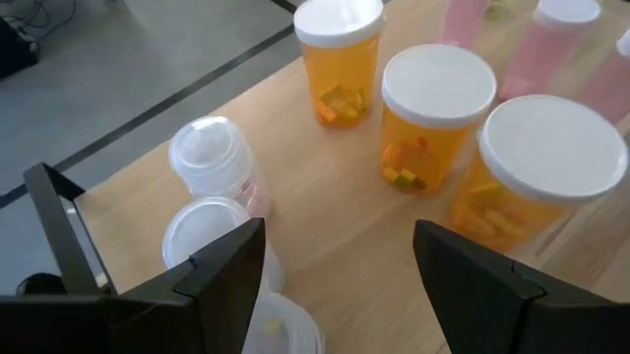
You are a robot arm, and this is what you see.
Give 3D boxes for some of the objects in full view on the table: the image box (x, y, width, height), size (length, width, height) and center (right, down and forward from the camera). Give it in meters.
1. clear plastic container: [381, 44, 116, 149]; [0.043, 0.041, 0.068]; [0.053, -0.022, 0.158] m

